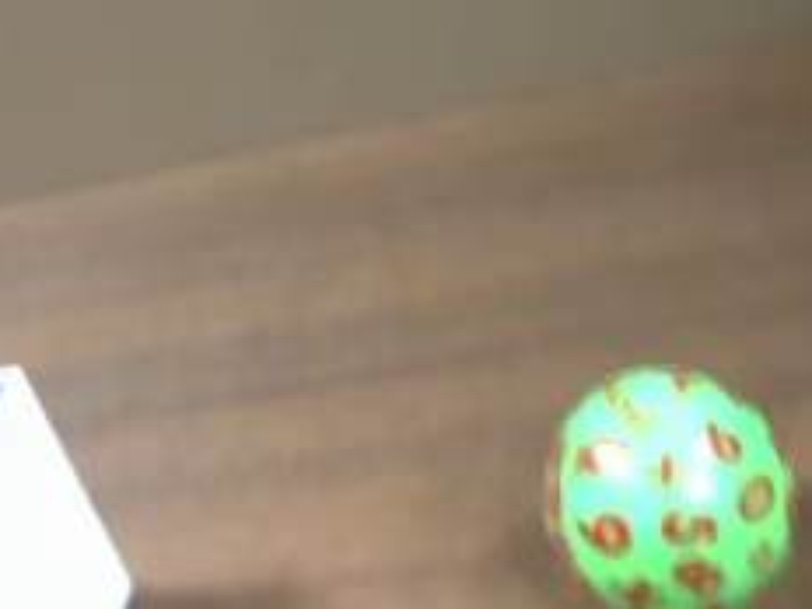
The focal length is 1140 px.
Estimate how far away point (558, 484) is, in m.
0.30
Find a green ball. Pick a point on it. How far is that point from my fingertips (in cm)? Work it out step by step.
Where the fingertips would meet: at (424, 595), depth ≈ 9.5 cm
Green ball: at (666, 467), depth ≈ 28.0 cm
Forward = object depth - fingertip depth = 28.0 - 9.5 = 18.5 cm
Right of the fingertips ≈ 5.9 cm
Down from the fingertips ≈ 3.6 cm
Straight-line distance = √(forward² + right² + down²) = √(18.5² + 5.9² + 3.6²) = 19.7 cm
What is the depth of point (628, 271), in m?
0.47
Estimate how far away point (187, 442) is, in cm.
43.1
